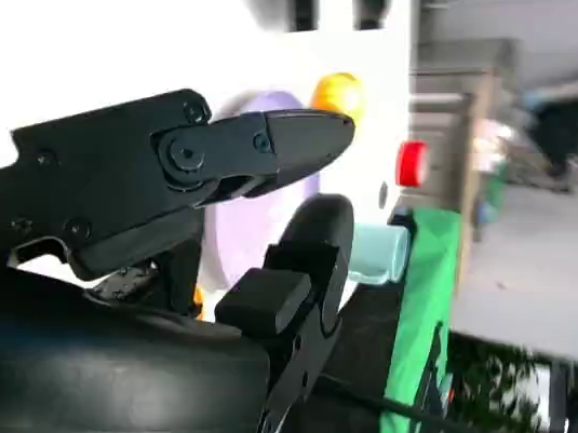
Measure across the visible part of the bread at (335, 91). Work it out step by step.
True size ~ 5.7 cm
Endpoints: (317, 84), (364, 104)
Size in the image = sqrt((364 - 317)**2 + (104 - 84)**2) = 51 px
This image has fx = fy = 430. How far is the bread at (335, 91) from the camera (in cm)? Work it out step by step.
Distance = focal length * true size / size in the image = 430 * 5.7 / 51 = 48.1 cm
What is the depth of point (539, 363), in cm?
370.4
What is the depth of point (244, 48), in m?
0.343
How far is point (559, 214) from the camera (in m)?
2.665
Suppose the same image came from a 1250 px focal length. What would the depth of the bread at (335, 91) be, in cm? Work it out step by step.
Distance = focal length * true size / size in the image = 1250 * 5.7 / 51 = 139.7 cm
